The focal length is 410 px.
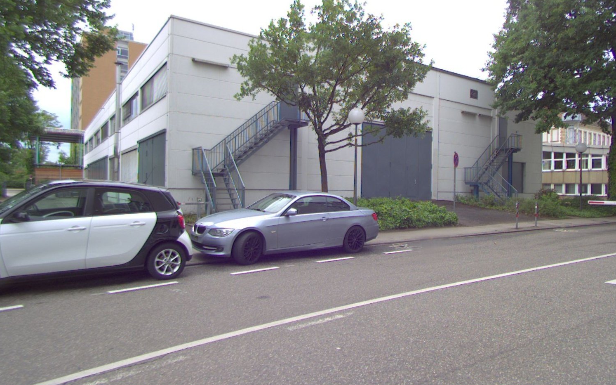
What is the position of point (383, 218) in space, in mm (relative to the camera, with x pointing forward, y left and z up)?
(13850, -2607, -856)

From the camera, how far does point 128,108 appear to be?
80.7 feet

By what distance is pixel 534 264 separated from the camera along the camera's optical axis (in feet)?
24.9

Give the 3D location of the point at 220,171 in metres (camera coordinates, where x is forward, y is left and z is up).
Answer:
(16.56, 3.52, 0.80)

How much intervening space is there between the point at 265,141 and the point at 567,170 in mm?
37268

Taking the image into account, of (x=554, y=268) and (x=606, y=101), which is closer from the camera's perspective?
(x=554, y=268)

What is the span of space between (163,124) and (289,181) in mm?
5879

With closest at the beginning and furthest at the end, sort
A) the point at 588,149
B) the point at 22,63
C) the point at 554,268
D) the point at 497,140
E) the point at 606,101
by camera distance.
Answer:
the point at 554,268, the point at 22,63, the point at 606,101, the point at 497,140, the point at 588,149

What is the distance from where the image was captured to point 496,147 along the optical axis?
92.0 feet

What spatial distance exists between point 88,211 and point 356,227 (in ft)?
19.0

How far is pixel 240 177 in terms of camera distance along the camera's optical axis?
18319 mm

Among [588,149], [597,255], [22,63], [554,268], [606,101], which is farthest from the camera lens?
[588,149]

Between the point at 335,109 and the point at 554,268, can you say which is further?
the point at 335,109

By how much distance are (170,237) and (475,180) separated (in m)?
22.9

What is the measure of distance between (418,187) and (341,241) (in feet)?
53.9

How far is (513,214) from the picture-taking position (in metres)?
18.7

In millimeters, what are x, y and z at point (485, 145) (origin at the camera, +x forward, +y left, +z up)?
(28359, -12667, 3210)

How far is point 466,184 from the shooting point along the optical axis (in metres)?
27.3

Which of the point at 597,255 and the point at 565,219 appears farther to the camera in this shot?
the point at 565,219

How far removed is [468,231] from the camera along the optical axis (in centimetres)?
1321

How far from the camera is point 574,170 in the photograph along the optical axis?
135 feet

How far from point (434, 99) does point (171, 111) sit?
16240 mm

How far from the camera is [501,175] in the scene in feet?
96.7
